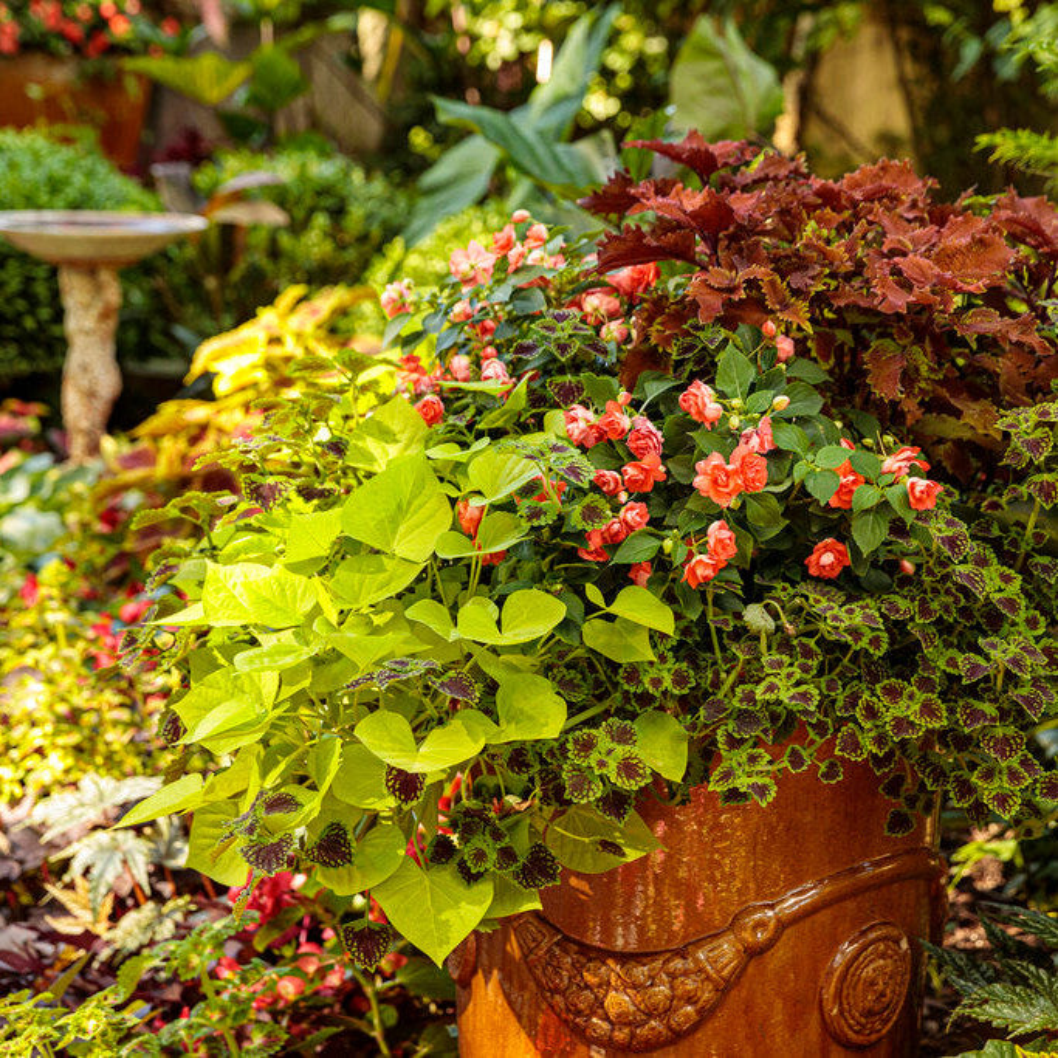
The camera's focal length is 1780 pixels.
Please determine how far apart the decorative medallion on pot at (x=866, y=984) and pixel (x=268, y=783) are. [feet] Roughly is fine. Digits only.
2
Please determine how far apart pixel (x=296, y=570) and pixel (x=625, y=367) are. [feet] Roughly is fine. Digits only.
1
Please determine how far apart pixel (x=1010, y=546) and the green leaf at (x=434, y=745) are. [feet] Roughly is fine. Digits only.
2
